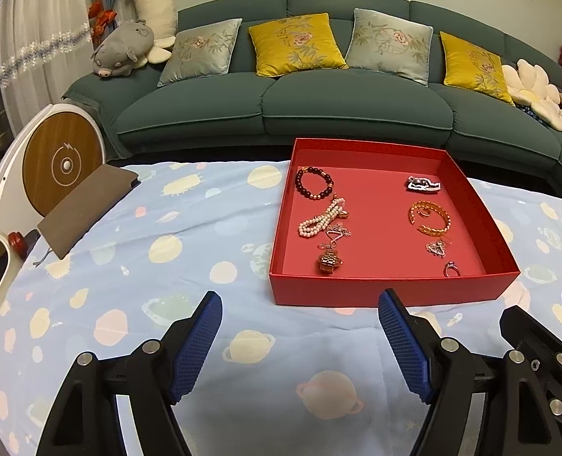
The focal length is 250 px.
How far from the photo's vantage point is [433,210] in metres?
0.30

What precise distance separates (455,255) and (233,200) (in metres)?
0.29

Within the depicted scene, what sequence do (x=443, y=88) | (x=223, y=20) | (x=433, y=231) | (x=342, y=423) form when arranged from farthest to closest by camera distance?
(x=223, y=20) → (x=443, y=88) → (x=433, y=231) → (x=342, y=423)

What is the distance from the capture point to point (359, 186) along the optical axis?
34.2cm

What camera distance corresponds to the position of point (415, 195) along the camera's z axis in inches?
12.66

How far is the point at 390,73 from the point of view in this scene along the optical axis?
3.103 feet

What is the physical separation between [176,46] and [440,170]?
1.44 metres

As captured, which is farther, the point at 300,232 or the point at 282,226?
the point at 300,232

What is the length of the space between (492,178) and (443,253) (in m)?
1.18

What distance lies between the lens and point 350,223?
29.2cm

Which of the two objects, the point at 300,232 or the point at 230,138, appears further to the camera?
the point at 230,138

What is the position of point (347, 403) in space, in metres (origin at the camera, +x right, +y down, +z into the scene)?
(0.047, 0.133, 0.154)

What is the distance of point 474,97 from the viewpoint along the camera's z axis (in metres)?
0.75

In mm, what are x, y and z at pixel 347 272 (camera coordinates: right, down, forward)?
(65, 44, 242)

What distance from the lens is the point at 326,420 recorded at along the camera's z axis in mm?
147

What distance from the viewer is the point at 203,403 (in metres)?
0.16

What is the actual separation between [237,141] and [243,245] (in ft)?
2.53
